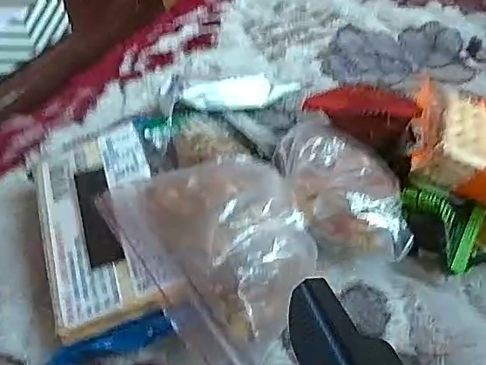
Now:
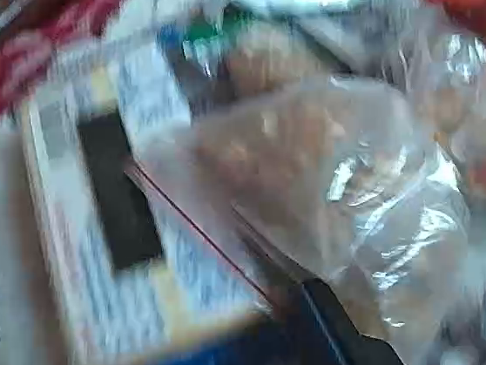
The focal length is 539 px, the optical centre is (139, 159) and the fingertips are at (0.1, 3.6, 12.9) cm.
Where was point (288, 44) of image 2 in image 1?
[216, 132]
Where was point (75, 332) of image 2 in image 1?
[61, 305]
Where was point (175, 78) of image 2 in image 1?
[143, 150]
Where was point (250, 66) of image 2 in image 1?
[188, 146]
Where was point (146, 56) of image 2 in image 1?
[125, 133]
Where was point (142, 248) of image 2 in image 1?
[110, 253]
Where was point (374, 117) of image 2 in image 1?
[257, 184]
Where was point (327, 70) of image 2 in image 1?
[241, 151]
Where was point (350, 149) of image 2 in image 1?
[238, 199]
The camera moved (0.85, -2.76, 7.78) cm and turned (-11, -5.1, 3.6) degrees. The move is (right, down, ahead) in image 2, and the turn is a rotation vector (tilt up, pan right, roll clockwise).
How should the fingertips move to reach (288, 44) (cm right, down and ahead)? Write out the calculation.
In image 1: (216, 132)
Lens distortion: too large to triangulate
Depth by eye: about 17.0 cm
Right of the camera: about 4.9 cm
Down from the camera: about -3.8 cm
From the fingertips = (right, down, depth) - fingertips = (4.9, -3.8, 17.0) - (0.1, 3.6, 12.9) = (4.8, -7.4, 4.1) cm
Is that point where the fingertips would close? no
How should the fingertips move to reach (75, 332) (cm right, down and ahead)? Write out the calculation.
In image 1: (61, 305)
Lens distortion: small
With the camera's turn undone = (61, 305) rotated by (11, 5.1, -3.6) degrees = (117, 200)
Shift in y = 200 - 332 = -132 px
Pixels from centre = 200 - 159 = 41 px
Depth = (focal length * move down - pixels from centre * move ahead) / shift = (539 * (-2.76) - 41 * 7.78) / (-132) = (-1487.64 - 318.98) / (-132) = -1806.62 / (-132) = 13.7 cm
Right of the camera: about -1.7 cm
Down from the camera: about 4.6 cm
From the fingertips = (right, down, depth) - fingertips = (-1.7, 4.6, 13.7) - (0.1, 3.6, 12.9) = (-1.8, 1.0, 0.8) cm
Is that point where the fingertips would close? maybe
